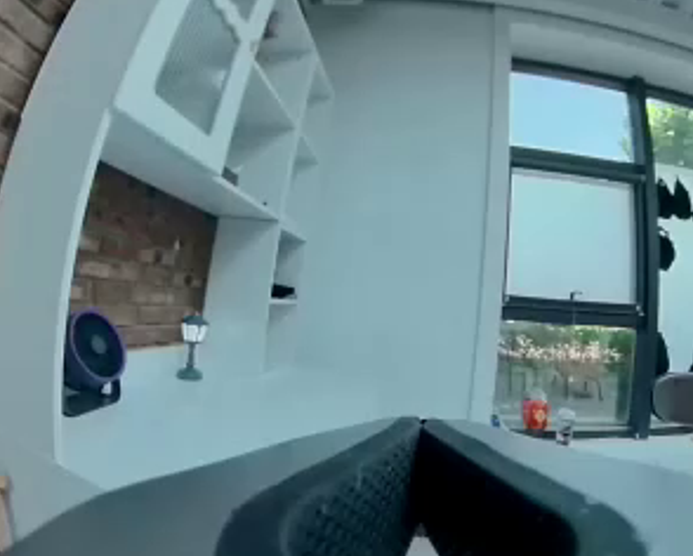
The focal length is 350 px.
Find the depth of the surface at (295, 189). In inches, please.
56.0 inches.
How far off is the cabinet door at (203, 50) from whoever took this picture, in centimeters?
61.1 centimeters.
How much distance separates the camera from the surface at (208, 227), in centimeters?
128.4 centimeters.
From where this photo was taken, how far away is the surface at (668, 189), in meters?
1.578 meters.
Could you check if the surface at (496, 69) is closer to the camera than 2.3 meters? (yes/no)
Yes.
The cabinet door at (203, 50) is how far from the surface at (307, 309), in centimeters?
110.1 centimeters.
